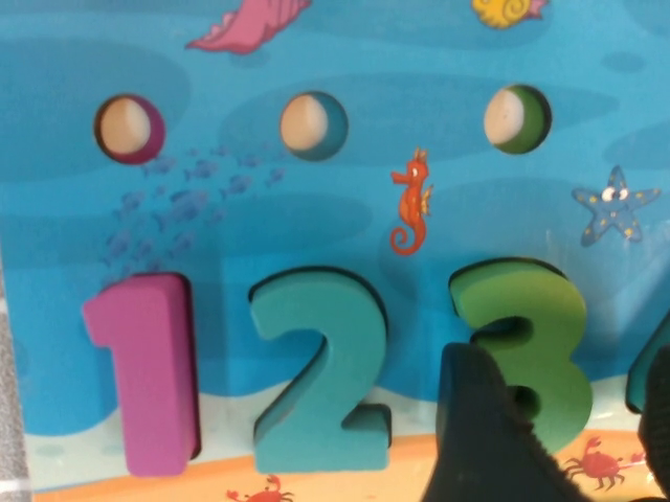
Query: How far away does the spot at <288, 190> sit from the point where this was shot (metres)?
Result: Roughly 0.118 metres.
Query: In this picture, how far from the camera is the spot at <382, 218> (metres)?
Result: 0.120 metres from the camera.
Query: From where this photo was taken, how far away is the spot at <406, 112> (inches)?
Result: Depth: 4.6 inches.
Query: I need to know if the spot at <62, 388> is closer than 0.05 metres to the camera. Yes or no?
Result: No.
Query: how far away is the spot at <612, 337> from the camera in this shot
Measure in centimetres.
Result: 12.8 centimetres.
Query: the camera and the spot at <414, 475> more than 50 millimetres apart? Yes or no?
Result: Yes.
